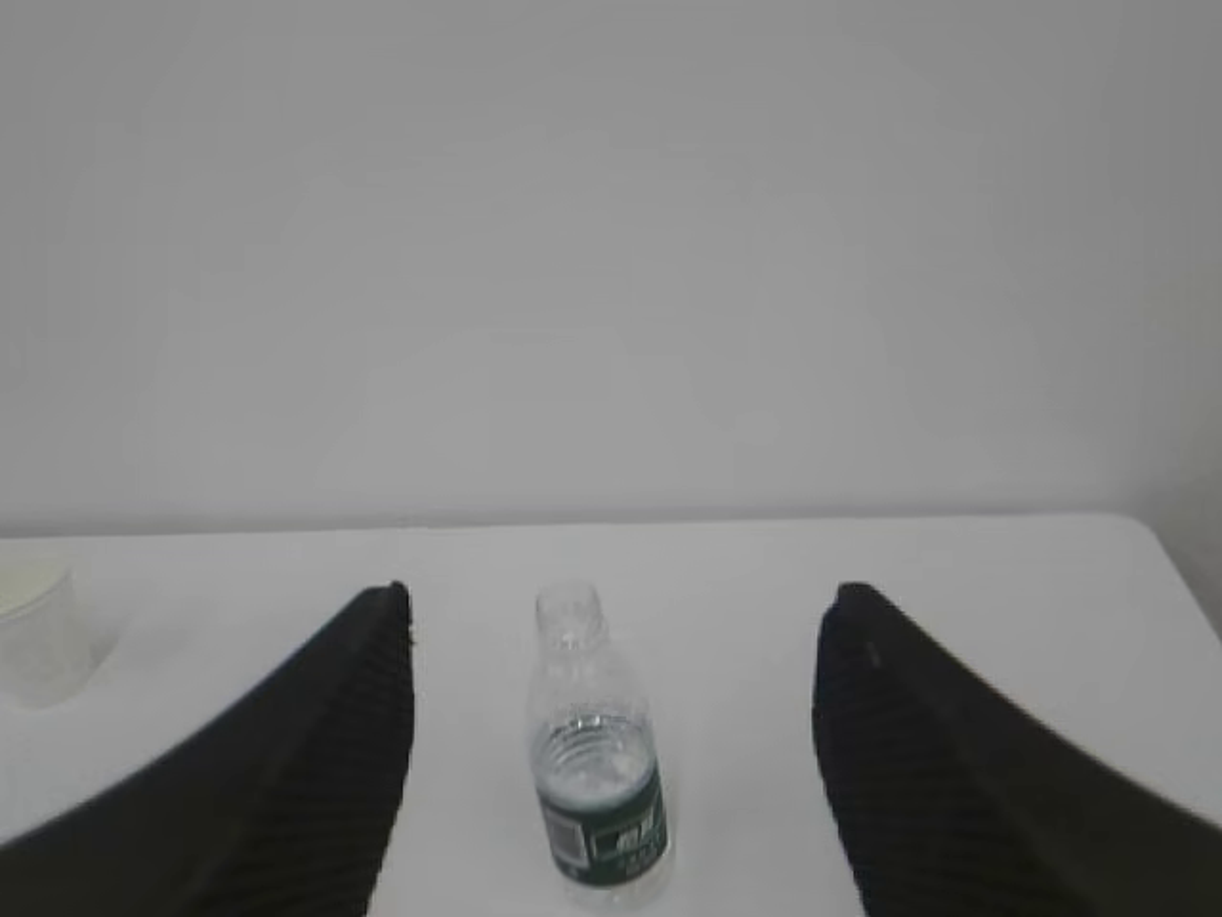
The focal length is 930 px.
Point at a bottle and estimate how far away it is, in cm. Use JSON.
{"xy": [598, 768], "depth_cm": 42.8}
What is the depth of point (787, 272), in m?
0.649
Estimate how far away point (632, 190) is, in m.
0.625
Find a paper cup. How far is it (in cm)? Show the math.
Position in the image: (39, 635)
Edge pixels: (46, 560), (46, 705)
Apparent span = 705 - 560 = 145 px
Real span ≈ 9.9 cm
Depth = focal length * real span / apparent span = 930 * 9.9 / 145 = 63.5 cm
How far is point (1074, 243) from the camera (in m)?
0.619
